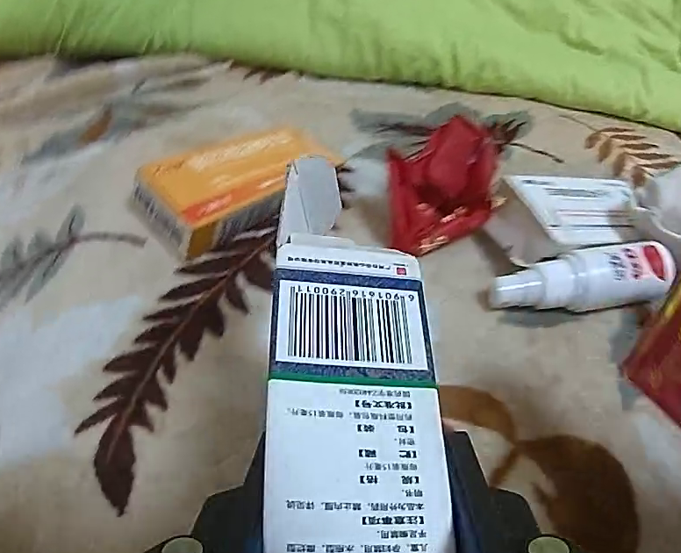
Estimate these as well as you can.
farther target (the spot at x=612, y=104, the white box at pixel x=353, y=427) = spot at x=612, y=104
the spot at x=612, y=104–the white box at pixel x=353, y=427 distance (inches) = 18.6
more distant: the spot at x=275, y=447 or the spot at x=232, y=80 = spot at x=232, y=80
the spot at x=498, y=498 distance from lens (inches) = 3.5
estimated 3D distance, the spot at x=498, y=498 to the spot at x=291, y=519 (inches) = 1.5
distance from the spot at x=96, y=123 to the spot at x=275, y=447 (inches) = 13.6
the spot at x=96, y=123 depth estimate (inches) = 14.1
